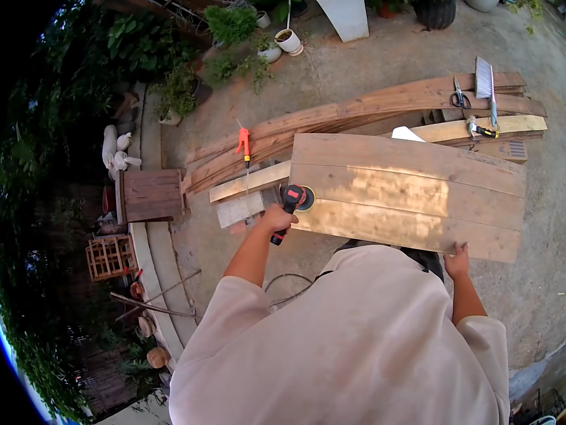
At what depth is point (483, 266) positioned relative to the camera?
0.88 m

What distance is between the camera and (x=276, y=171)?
105.1 cm

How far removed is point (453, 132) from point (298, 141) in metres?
0.65

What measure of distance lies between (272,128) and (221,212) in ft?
2.05

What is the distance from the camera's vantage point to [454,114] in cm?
64.3

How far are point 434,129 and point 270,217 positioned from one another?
2.371 feet

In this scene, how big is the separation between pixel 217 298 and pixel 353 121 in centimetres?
79.4

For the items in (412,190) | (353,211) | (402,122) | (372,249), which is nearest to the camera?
(372,249)

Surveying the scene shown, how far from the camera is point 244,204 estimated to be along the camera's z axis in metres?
1.19

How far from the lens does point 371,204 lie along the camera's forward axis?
68.6 centimetres

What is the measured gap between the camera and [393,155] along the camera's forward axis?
640 millimetres

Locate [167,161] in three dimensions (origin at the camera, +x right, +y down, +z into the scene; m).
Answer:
(-1.584, -0.695, 2.615)

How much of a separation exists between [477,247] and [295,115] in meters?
0.88

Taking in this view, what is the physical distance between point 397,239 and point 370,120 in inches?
19.75

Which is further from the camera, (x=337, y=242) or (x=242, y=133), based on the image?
(x=337, y=242)

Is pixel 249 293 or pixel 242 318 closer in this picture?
pixel 242 318

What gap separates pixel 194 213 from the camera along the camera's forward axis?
86.99 inches

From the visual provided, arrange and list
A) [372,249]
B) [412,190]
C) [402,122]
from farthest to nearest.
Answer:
[402,122] → [412,190] → [372,249]

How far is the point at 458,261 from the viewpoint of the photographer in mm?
446

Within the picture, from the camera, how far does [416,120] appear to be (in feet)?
3.60

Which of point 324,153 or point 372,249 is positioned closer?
point 372,249

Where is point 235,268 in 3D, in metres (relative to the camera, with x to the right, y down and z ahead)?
(-0.111, 0.124, 0.476)

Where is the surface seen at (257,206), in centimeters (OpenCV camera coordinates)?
(-13.9, -3.2, 116.9)
